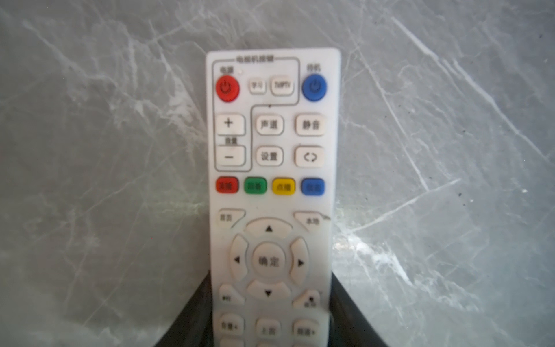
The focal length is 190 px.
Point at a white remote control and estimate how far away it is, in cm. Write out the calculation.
Position in the image: (272, 90)
Endpoints: (209, 197), (334, 197)
Apparent size = 334 - 209 = 125 px
Physical size: about 4.7 cm
Distance = focal length * physical size / apparent size = 190 * 4.7 / 125 = 7.1 cm
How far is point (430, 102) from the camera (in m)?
0.105
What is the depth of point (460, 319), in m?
0.120
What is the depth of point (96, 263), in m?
0.094
